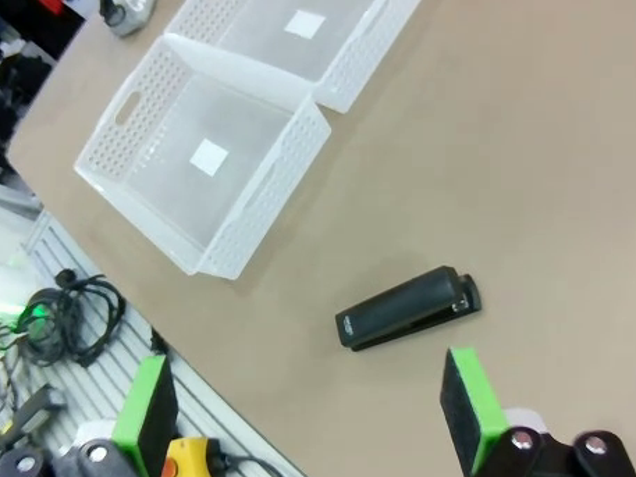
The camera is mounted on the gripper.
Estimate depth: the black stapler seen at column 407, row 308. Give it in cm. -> Around 38.8 cm.
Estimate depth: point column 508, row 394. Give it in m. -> Roughly 0.377 m.
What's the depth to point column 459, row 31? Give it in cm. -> 50.0 cm or so.
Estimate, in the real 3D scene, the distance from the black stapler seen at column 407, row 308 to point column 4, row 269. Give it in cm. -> Estimated: 83.5 cm.
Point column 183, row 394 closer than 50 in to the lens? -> yep
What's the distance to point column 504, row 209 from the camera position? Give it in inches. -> I'd say 16.7 in.
